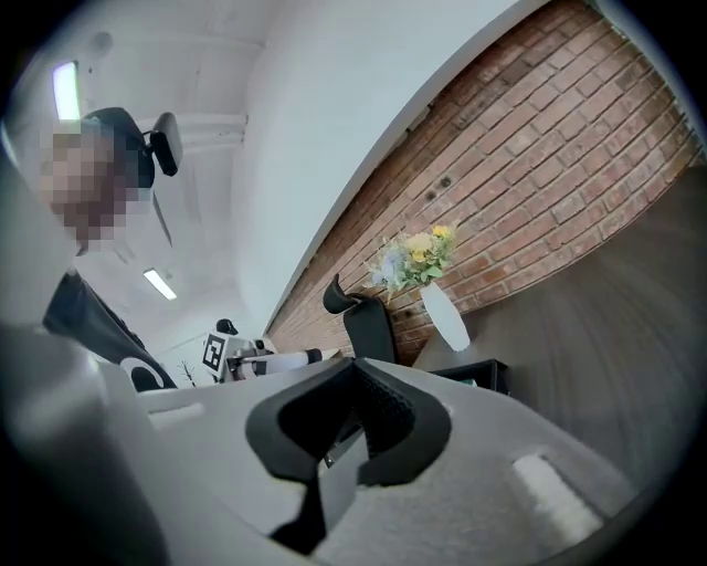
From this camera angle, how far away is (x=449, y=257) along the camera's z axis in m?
0.390

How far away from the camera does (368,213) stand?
0.727 metres

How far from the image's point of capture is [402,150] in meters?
0.521

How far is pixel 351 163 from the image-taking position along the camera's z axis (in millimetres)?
534

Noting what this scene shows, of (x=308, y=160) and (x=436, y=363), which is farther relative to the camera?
(x=308, y=160)

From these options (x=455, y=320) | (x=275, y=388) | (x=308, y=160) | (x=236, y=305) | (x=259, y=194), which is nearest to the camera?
(x=275, y=388)

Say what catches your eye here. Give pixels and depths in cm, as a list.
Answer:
- container (491,376): 18.1 cm

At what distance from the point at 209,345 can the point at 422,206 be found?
0.703 m

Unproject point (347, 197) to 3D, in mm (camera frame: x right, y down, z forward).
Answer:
(-31, -352, 670)

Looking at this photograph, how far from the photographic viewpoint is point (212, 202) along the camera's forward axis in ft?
5.589

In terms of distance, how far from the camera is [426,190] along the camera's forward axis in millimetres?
527

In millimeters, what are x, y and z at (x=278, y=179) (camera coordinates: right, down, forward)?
(-463, -615, 885)

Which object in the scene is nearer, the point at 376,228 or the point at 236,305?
the point at 376,228

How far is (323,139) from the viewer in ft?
1.881

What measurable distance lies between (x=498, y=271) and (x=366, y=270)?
0.581 metres

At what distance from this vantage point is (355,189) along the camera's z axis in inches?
25.37

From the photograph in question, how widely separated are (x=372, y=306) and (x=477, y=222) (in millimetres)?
508

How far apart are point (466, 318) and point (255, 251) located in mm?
1873
